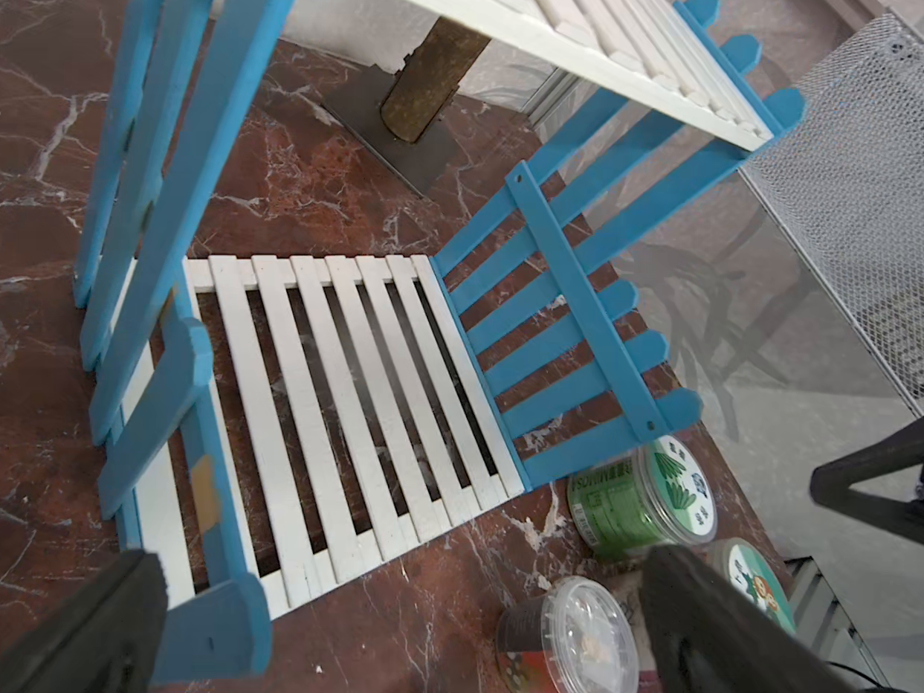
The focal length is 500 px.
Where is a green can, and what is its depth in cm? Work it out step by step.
Pixel: (640, 501)
Edge pixels: (581, 534), (706, 479)
Size in the image = √((706 - 581)² + (534 - 479)²) = 137 px
True size ≈ 11.4 cm
Depth = focal length × true size / size in the image = 500 × 11.4 / 137 = 41.6 cm
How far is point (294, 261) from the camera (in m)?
0.382
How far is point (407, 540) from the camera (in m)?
0.326
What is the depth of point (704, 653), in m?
0.077
